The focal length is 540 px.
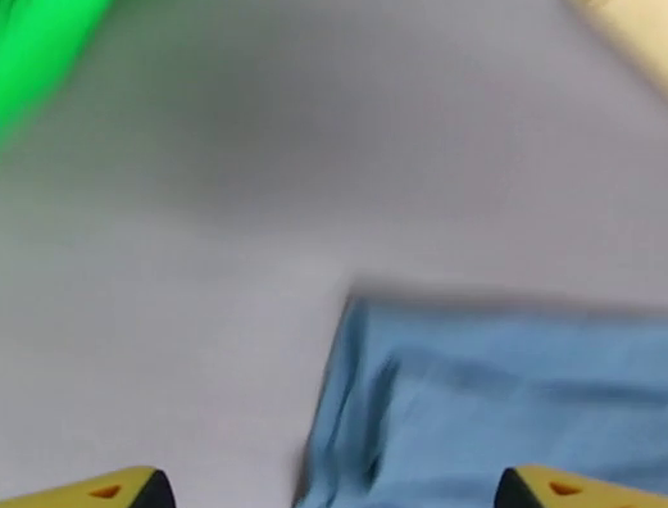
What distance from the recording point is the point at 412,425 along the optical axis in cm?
20.6

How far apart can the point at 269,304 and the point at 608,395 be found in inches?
6.77

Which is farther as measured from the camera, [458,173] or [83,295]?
[458,173]

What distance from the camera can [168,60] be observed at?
18.3cm

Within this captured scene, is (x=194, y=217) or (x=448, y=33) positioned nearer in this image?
(x=194, y=217)

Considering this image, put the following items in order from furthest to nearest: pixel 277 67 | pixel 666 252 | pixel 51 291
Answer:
pixel 666 252
pixel 277 67
pixel 51 291

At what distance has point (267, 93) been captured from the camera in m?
0.192

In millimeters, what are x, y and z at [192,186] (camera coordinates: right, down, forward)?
(-49, -24, 185)

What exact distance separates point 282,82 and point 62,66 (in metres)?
0.084

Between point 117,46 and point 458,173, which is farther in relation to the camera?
point 458,173

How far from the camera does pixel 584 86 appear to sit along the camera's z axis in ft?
0.758

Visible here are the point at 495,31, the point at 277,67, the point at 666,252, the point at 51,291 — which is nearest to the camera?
the point at 51,291

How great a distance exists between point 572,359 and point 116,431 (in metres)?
0.196

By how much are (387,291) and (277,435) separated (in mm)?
68

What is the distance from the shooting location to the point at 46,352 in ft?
0.559

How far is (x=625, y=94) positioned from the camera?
0.239m

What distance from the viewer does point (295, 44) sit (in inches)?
7.68

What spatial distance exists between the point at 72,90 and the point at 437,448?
20.0 cm

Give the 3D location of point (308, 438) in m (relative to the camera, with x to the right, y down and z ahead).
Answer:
(-0.009, 0.069, 0.195)

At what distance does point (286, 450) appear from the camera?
193mm

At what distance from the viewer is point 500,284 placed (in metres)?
0.216

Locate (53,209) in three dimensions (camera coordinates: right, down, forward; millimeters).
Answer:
(-99, -15, 172)

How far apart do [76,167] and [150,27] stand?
0.194ft
